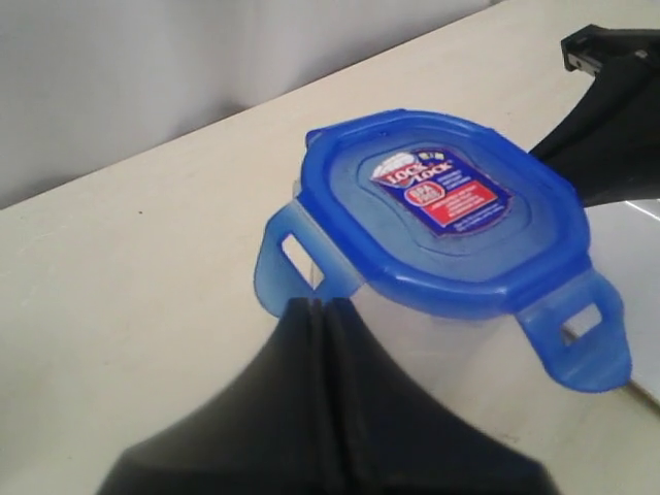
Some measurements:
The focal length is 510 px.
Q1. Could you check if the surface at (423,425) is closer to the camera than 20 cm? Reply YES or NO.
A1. YES

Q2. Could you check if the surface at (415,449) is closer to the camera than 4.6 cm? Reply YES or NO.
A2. NO

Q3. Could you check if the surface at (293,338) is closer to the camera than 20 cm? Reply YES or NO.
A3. YES

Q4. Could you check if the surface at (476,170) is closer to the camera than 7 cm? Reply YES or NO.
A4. NO

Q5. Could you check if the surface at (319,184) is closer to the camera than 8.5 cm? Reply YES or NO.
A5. NO

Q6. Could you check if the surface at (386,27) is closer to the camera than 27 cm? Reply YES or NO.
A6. NO

